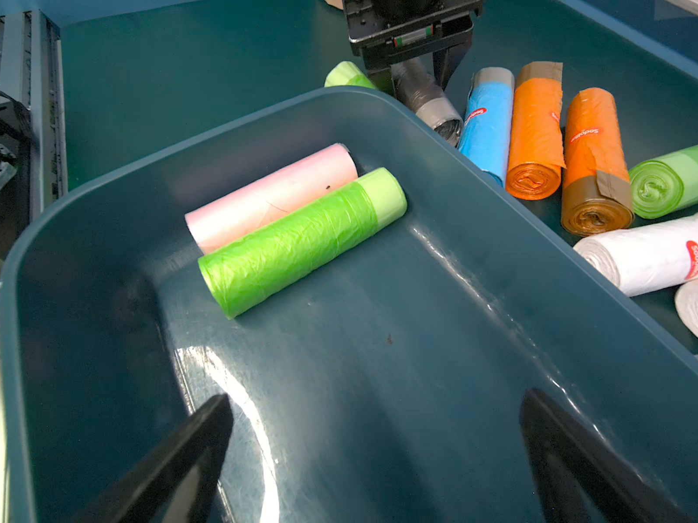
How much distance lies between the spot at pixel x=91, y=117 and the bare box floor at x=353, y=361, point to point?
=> Looks like 36.3 cm.
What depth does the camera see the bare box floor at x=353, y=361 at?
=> Roughly 20.0 cm from the viewpoint.
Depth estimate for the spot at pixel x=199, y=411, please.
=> That's 8.6 cm.
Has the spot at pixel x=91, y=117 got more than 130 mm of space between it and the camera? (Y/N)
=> Y
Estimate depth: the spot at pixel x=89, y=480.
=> Around 13.0 cm.
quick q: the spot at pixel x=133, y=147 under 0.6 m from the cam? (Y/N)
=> Y
